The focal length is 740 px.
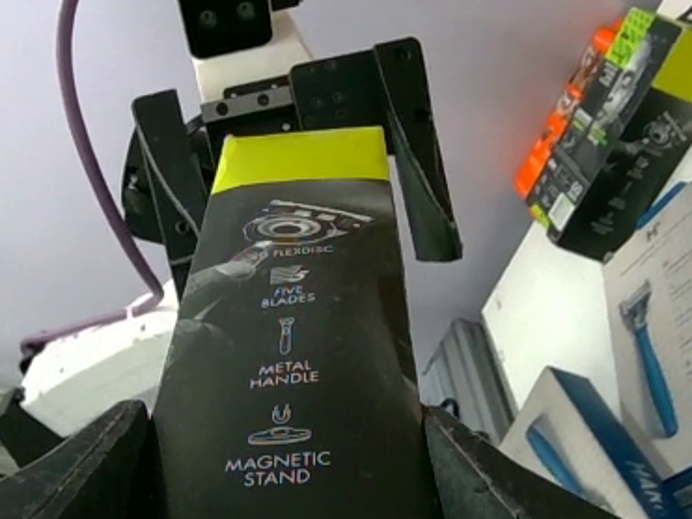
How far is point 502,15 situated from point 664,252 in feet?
1.094

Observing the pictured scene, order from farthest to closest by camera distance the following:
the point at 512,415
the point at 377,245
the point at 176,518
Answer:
the point at 512,415 > the point at 377,245 > the point at 176,518

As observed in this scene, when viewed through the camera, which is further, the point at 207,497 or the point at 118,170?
the point at 118,170

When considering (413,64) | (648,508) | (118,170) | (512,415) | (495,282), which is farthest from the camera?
(495,282)

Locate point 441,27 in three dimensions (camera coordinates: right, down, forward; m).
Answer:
(0.091, -0.225, 0.740)

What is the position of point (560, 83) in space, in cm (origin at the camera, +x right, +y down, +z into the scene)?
(21.4, -17.6, 77.2)

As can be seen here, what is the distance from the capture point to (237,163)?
0.230m

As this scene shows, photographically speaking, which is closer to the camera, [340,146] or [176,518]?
[176,518]

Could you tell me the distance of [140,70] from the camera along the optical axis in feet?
2.431

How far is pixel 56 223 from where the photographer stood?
2.671ft

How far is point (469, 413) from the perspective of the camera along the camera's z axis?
2.549 ft

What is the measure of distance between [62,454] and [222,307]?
6.6 cm

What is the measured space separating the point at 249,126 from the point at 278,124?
15 millimetres

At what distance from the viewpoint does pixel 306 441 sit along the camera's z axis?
0.418ft

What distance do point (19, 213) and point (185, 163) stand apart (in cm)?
57.2

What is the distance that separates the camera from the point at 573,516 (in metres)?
0.085

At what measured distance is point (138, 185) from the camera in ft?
1.354

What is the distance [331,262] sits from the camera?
176mm

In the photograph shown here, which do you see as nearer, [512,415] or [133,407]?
[133,407]

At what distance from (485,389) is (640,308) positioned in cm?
28.1

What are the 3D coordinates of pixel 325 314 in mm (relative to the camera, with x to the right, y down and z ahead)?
(-5, 12, 158)

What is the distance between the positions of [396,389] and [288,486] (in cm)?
3.0

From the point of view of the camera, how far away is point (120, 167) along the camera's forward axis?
78.3 cm
